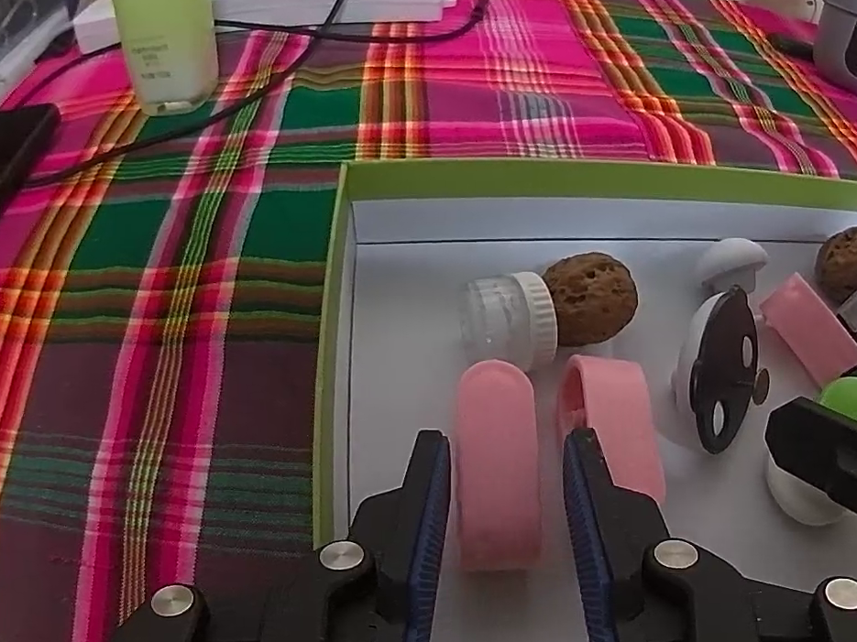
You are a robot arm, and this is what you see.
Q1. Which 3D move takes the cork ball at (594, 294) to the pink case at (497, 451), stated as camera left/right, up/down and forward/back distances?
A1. Left: 2.6 cm, down: 3.2 cm, back: 4.3 cm

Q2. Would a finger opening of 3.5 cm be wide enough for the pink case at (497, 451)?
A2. Yes

